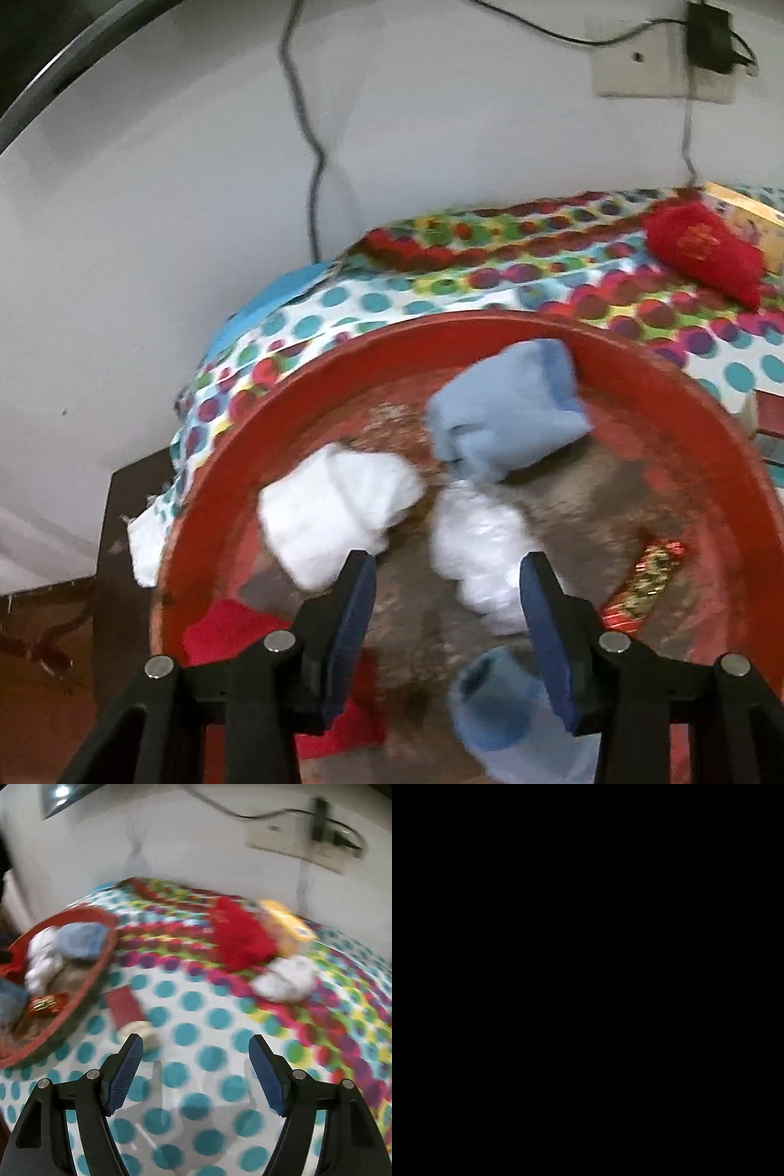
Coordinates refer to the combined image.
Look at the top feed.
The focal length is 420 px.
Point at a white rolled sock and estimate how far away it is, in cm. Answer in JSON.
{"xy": [329, 509], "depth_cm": 19.1}
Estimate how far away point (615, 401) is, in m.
0.228
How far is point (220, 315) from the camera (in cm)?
38.4
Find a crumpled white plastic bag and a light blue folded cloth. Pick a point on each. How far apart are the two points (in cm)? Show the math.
Crumpled white plastic bag: pixel (488, 551), depth ≈ 17.1 cm
Light blue folded cloth: pixel (507, 415), depth ≈ 18.8 cm
Offset across the image ≈ 5.9 cm
Depth offset = 18.8 - 17.1 = 1.7 cm
Distance = √(offset across the image² + depth offset²) = √(5.9² + 1.7²) = 6.1 cm
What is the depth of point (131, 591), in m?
0.406
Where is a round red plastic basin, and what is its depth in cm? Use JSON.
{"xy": [692, 387], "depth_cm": 18.4}
